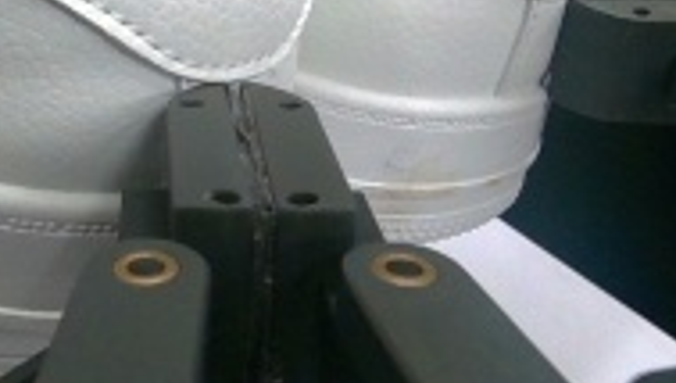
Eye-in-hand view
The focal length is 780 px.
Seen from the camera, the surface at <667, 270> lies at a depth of 49.8in.
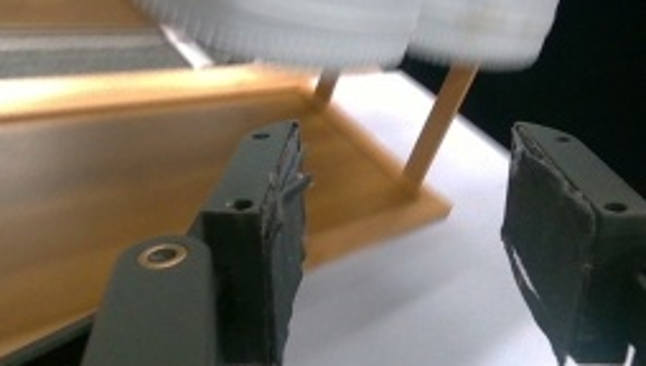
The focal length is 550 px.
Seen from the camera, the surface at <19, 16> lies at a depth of 6.8in.
